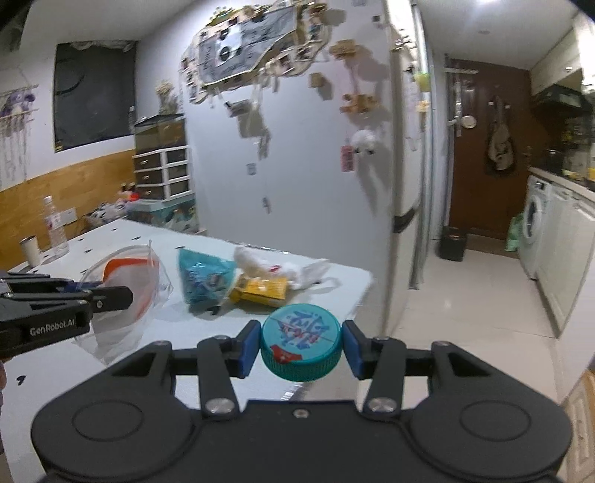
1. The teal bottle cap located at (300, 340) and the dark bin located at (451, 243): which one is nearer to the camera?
teal bottle cap
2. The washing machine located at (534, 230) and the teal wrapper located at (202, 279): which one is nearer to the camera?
teal wrapper
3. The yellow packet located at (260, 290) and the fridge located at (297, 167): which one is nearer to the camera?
yellow packet
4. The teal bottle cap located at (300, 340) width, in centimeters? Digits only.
3.8
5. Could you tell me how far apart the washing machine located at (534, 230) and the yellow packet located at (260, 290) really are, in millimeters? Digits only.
2441
